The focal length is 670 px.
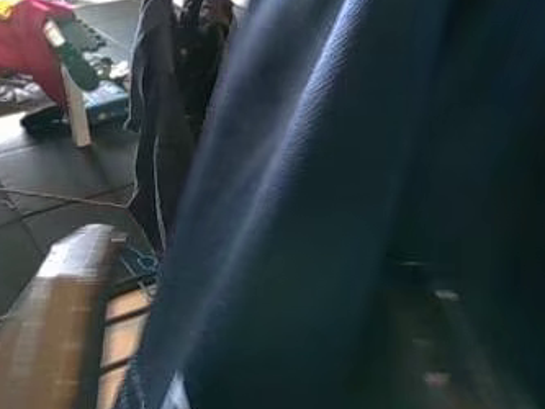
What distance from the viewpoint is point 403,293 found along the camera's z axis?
0.272 ft

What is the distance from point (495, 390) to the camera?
7.3 centimetres

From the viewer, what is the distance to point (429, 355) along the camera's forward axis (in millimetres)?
77

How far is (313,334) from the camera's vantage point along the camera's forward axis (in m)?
0.081

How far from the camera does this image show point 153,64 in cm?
94.7

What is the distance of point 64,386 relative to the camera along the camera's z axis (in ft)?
0.219

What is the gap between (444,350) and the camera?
76mm
